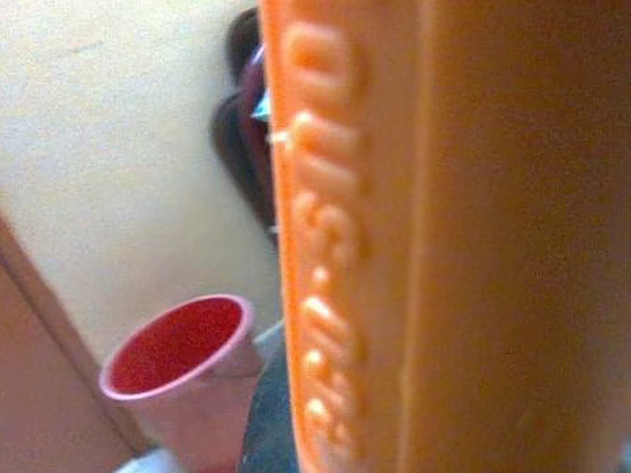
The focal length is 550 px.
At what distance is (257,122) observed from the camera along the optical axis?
1.05 m

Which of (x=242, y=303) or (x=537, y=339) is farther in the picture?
(x=242, y=303)

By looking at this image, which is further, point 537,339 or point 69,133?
point 69,133

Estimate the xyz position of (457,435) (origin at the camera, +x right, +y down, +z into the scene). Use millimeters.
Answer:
(16, 23, 61)

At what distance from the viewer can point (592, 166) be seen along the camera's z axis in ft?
0.15

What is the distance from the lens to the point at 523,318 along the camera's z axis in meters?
0.05

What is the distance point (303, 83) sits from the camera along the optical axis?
5.4 centimetres

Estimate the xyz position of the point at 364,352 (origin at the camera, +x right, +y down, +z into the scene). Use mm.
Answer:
(6, 13, 62)

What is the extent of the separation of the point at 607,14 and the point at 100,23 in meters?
1.09

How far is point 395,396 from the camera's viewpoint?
62 mm

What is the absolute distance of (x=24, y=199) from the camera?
3.251 feet

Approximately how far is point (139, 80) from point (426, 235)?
108.9cm

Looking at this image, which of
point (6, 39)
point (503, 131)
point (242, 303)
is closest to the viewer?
point (503, 131)

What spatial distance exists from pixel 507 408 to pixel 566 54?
37 mm

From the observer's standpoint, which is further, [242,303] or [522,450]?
[242,303]

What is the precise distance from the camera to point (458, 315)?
0.06 meters

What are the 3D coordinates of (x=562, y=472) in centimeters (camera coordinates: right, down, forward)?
(2.9, 2.8, 6.2)

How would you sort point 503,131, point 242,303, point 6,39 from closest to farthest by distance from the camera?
point 503,131
point 6,39
point 242,303

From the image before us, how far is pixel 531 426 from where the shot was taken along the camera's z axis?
59mm

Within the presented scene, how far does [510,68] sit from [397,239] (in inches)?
0.76

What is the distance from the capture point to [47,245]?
1.03m

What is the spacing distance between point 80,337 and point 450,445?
1151 mm
